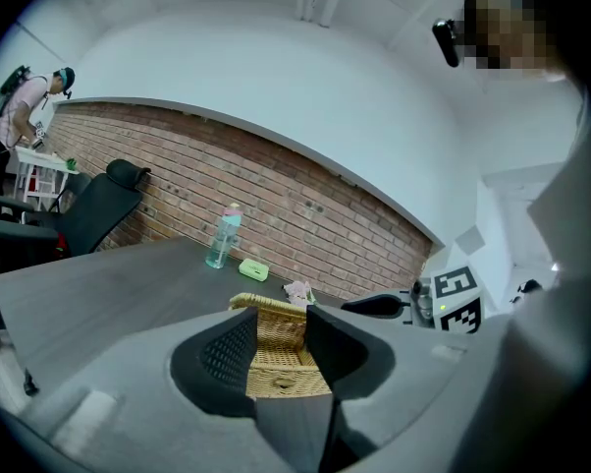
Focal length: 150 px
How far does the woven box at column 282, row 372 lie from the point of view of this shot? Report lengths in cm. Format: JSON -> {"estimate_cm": 16.5}
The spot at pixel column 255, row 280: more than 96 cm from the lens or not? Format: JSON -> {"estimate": false}
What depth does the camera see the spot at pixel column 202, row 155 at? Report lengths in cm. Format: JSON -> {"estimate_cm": 69.4}
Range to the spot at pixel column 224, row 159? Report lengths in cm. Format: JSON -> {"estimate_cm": 72.0}
